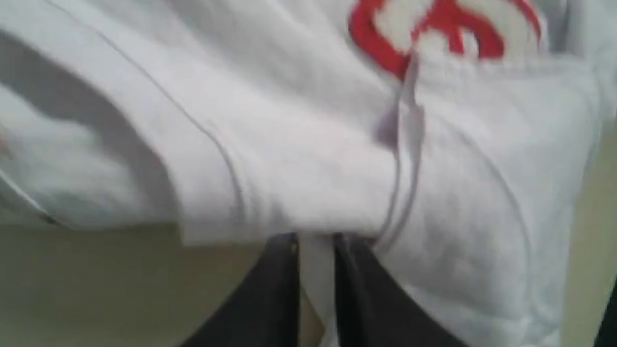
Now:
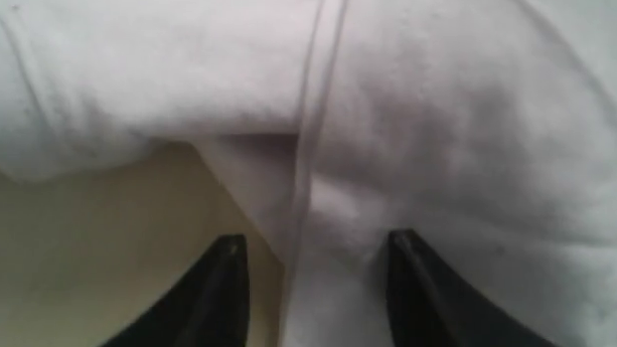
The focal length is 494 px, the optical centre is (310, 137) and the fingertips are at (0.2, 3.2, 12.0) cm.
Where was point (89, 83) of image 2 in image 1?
[278, 192]
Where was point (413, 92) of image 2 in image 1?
[449, 225]
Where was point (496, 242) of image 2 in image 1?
[468, 318]
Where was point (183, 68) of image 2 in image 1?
[330, 188]
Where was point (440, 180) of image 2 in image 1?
[447, 277]
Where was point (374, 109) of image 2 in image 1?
[427, 232]
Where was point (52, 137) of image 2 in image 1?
[243, 225]
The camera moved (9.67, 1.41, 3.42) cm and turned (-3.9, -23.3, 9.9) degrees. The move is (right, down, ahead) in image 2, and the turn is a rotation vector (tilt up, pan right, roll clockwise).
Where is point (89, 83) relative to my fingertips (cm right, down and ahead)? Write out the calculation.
Match in image 1: (278, 192)
Lens distortion: small
Corrected for the turn = (278, 192) rotated by (3.9, 23.3, -9.9) degrees = (492, 147)
Shift in x = 492 - 89 = 403 px
Pixels from centre = 492 - 310 = 182 px
Depth = (focal length * move right - pixels from centre * move ahead) / shift = (494 * 9.67 - 182 * 3.42) / 403 = (4776.98 - 622.44) / 403 = 4154.54 / 403 = 10.3 cm
Right of the camera = (x - centre x) * depth / focal length = (89 - 310) * 10.3 / 494 = -4.6 cm
Down from the camera = (y - centre y) * depth / focal length = (83 - 137) * 10.3 / 494 = -1.1 cm
From the fingertips = (right, down, depth) - fingertips = (-4.6, -1.1, 10.3) - (0.2, 3.2, 12.0) = (-4.8, -4.3, -1.7) cm
Would closing now pinch that exact spot? no
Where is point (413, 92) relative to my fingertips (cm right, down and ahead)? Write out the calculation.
Match in image 1: (449, 225)
Lens distortion: small
Corrected for the turn = (449, 225) rotated by (3.9, 23.3, -9.9) degrees = (721, 156)
Shift in x = 721 - 413 = 308 px
Pixels from centre = 721 - 310 = 411 px
Depth = (focal length * move right - pixels from centre * move ahead) / shift = (494 * 9.67 - 411 * 3.42) / 308 = (4776.98 - 1405.62) / 308 = 3371.36 / 308 = 10.9 cm
Right of the camera = (x - centre x) * depth / focal length = (413 - 310) * 10.9 / 494 = 2.3 cm
Down from the camera = (y - centre y) * depth / focal length = (92 - 137) * 10.9 / 494 = -1.0 cm
From the fingertips = (right, down, depth) - fingertips = (2.3, -1.0, 10.9) - (0.2, 3.2, 12.0) = (2.1, -4.2, -1.1) cm
Would closing now pinch that exact spot? no
